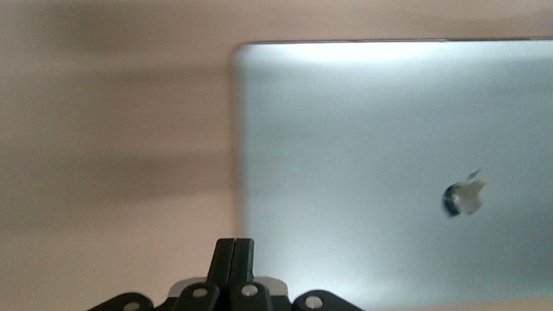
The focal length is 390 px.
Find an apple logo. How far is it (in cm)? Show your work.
Pixel: (460, 197)
Edge pixels: (444, 210), (483, 186)
Size in pixels = sqrt((483 - 444)^2 + (210 - 186)^2) = 46 px
Actual size ≈ 3.3 cm
Distance from the camera = focal length * actual size / size in pixels = 390 * 3.3 / 46 = 28.0 cm
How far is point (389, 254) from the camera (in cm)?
29.7
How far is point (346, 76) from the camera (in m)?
0.240
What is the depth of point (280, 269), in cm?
29.0
